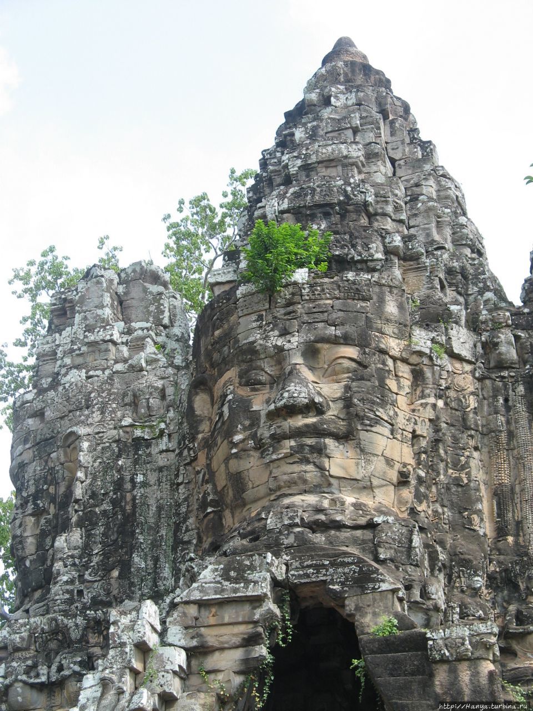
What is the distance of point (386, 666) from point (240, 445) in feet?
14.7

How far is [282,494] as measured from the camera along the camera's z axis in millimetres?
19141

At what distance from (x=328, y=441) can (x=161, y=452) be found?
4099mm

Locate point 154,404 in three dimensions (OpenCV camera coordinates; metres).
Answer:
(-1.86, 0.81, 23.02)

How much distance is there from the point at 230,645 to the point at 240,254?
7.52 metres

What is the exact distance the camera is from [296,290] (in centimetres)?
2064

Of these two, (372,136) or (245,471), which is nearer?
(245,471)

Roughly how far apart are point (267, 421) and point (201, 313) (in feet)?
10.2

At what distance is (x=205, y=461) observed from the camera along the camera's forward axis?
21359 millimetres

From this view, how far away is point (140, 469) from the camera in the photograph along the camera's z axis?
883 inches

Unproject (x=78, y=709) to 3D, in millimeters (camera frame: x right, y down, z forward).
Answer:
(-2243, 4217, 16625)

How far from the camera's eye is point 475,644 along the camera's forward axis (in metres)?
16.2

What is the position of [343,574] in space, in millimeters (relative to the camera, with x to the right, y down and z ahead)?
(971, 2766, 17594)

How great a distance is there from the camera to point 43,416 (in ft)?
77.8

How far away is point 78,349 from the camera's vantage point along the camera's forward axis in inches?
934

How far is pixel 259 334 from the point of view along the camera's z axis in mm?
20594

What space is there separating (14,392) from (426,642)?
16195mm

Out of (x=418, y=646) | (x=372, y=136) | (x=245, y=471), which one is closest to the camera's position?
(x=418, y=646)

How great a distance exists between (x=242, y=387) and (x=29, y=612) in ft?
16.6

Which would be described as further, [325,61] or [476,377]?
[325,61]

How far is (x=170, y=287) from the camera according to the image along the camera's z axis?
2480cm

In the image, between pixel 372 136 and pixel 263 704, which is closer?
pixel 263 704

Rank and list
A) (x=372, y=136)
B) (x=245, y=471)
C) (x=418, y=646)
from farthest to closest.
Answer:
(x=372, y=136) → (x=245, y=471) → (x=418, y=646)
